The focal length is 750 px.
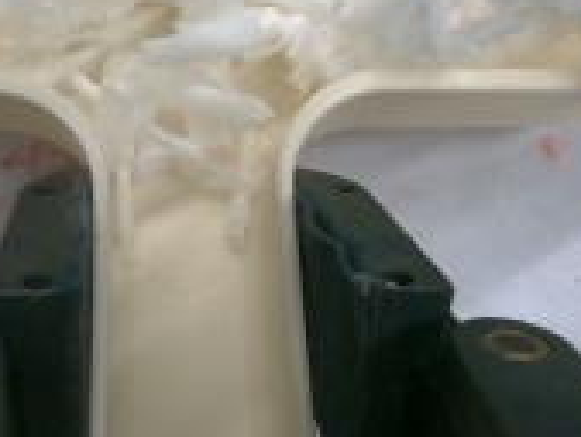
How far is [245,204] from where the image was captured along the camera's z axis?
0.101 m

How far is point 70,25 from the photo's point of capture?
0.096m

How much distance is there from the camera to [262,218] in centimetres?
10.1

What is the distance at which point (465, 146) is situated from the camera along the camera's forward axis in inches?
5.29

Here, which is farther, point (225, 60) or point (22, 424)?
point (225, 60)

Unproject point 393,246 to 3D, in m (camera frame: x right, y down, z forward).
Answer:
(0.011, 0.003, 0.085)

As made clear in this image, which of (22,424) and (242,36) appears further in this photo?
(242,36)

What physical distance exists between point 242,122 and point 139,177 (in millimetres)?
15

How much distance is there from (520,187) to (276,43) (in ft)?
0.184

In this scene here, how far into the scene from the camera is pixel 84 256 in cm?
8.1

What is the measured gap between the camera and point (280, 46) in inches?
3.92

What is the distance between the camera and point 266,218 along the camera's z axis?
0.331ft

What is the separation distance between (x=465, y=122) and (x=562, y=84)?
0.049 ft

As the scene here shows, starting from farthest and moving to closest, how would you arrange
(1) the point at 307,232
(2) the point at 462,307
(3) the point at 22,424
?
(2) the point at 462,307 → (1) the point at 307,232 → (3) the point at 22,424

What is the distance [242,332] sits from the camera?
99mm

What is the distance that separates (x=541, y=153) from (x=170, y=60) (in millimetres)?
70

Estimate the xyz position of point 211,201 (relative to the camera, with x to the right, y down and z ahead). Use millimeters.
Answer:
(-11, -2, 101)

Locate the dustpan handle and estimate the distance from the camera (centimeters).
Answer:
(201,387), 9.5 centimeters
